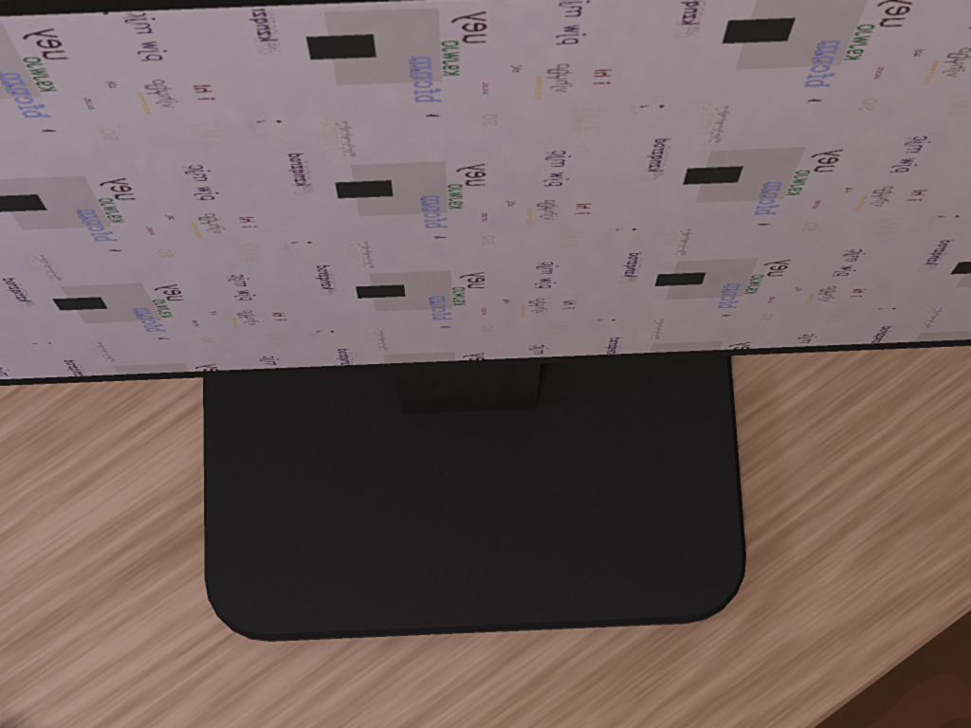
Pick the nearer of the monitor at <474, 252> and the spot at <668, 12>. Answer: the spot at <668, 12>
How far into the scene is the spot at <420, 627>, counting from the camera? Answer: approximately 825 millimetres
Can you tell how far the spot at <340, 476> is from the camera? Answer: approximately 841 millimetres
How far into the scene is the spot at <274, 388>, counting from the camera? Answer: approximately 851 millimetres
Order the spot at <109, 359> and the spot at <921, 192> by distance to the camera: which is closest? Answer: the spot at <921, 192>
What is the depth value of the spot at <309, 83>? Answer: approximately 484 millimetres
